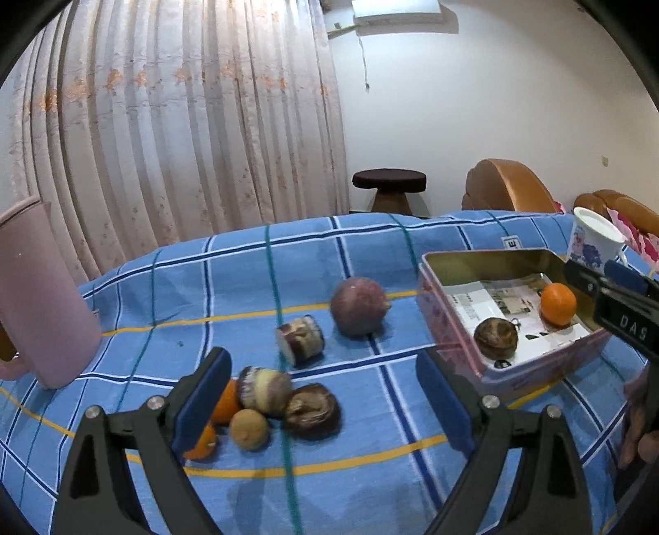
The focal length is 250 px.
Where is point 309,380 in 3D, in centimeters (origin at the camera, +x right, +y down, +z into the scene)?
(-1.0, 7.6, 18.4)

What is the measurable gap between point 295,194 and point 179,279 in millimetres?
1536

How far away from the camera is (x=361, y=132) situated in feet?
6.905

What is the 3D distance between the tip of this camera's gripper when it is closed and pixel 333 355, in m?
0.078

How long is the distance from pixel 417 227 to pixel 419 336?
13.4cm

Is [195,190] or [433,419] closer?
[433,419]

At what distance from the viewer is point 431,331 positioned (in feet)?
0.687

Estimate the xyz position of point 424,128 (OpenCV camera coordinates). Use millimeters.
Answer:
(941, -1409, 1869)

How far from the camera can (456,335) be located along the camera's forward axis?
0.520 ft

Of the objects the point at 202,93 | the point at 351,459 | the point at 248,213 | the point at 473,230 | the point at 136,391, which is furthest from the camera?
the point at 248,213

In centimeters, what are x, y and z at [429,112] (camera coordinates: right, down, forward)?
(97.6, -154.4, 175.9)

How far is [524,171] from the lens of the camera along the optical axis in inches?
36.23

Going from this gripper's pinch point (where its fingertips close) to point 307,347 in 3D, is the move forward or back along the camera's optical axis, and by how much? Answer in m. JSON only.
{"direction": "forward", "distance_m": 0.057}

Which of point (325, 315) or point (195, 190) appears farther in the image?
point (195, 190)

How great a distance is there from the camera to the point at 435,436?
5.04 inches

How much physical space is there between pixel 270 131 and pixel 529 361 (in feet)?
5.334

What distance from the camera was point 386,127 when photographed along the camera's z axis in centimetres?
199.9

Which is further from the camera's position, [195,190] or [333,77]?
[333,77]

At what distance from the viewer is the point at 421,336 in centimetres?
20.9

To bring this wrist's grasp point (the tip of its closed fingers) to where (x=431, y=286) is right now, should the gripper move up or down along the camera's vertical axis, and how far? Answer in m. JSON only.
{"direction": "up", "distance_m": 0.031}

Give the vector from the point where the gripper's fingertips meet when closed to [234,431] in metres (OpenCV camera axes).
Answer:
(-0.055, 0.060, 0.002)

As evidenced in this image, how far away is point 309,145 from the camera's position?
1751 millimetres

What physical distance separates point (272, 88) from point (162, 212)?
1.055 m

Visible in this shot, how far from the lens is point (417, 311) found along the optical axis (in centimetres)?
23.9

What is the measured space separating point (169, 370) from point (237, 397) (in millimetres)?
98

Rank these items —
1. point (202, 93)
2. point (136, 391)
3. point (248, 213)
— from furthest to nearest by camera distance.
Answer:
point (248, 213) > point (202, 93) > point (136, 391)

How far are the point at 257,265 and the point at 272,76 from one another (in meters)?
1.591
